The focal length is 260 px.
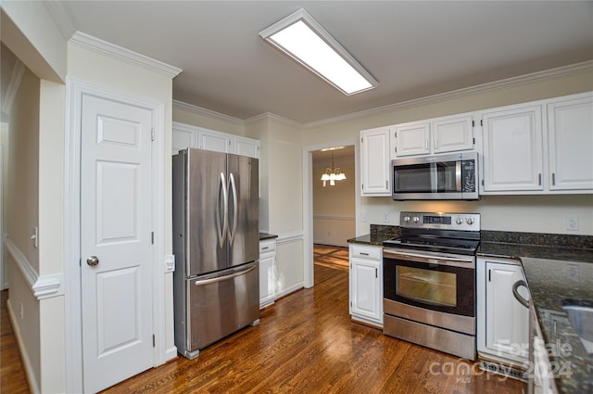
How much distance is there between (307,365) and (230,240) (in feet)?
4.22

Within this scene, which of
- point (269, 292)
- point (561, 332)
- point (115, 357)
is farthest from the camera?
point (269, 292)

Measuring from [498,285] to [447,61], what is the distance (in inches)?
74.4

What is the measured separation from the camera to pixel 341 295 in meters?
3.80

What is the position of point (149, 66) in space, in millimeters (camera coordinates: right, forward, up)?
(-1209, 2182, 1076)

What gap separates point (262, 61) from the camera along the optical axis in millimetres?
2219

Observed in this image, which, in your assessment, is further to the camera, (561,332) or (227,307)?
(227,307)

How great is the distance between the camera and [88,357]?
1.85 m

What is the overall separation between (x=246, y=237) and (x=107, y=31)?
2.00m

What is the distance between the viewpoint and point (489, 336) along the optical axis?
2.16 metres

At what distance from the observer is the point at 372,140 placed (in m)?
3.07

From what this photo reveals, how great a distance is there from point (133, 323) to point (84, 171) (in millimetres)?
1207

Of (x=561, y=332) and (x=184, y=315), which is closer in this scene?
(x=561, y=332)

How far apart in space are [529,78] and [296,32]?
2295 mm

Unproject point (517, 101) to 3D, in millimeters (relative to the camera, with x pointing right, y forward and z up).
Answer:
(2144, 2570, 926)

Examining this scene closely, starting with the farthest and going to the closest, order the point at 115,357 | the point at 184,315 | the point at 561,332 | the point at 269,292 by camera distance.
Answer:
the point at 269,292
the point at 184,315
the point at 115,357
the point at 561,332

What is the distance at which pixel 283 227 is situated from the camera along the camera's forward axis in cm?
381

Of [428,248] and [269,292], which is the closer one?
[428,248]

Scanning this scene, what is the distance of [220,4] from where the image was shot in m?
1.57

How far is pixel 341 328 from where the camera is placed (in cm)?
281

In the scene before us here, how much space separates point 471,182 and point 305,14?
201 centimetres

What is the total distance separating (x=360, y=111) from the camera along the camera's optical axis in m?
3.51

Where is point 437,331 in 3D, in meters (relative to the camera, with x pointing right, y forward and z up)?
(1.26, 2.36, -1.19)
